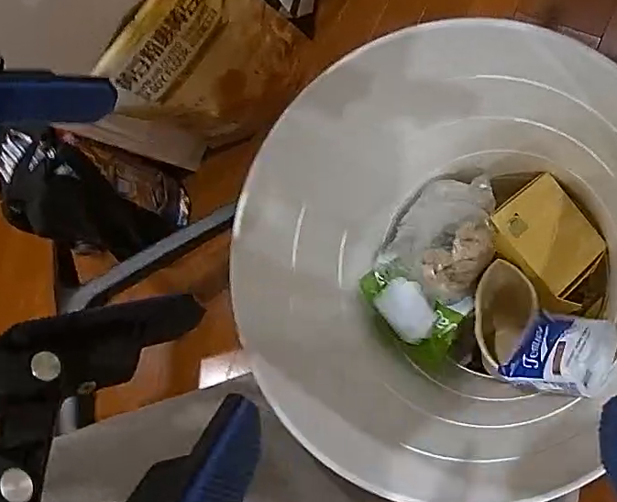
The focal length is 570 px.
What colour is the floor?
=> The floor is a reddish-brown wood colour.
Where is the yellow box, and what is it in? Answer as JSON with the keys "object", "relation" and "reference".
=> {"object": "yellow box", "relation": "in", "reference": "trash bin"}
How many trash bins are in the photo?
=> One bin
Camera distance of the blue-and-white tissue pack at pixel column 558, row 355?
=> 35.1 centimeters
